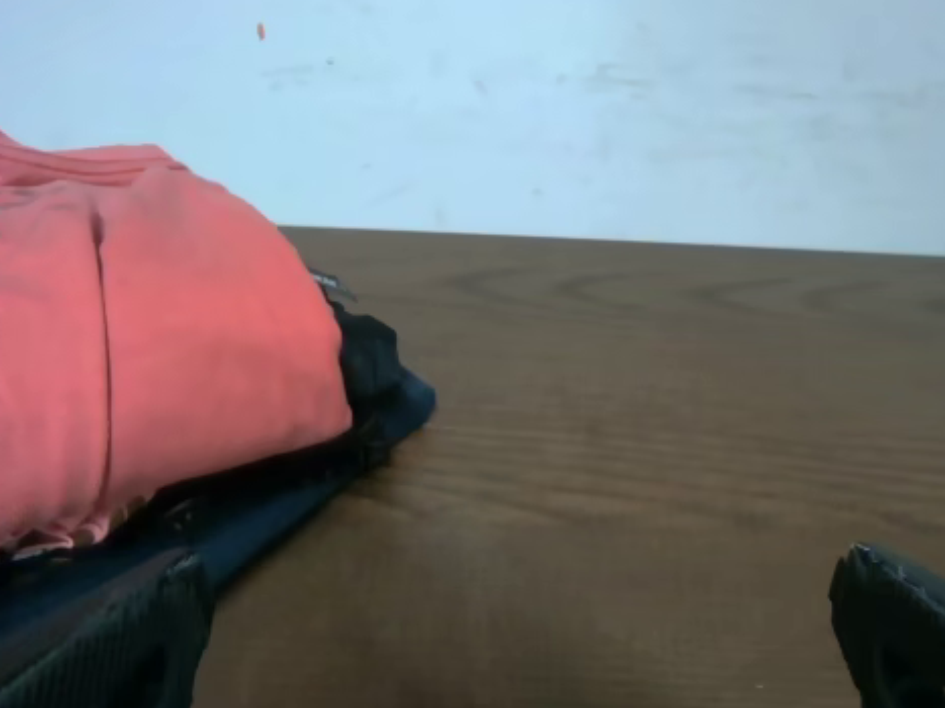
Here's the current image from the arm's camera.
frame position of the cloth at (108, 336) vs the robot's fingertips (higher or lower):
Higher
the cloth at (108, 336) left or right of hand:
Left
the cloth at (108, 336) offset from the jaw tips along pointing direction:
0.105 m
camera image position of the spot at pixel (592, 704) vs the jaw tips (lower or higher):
Lower
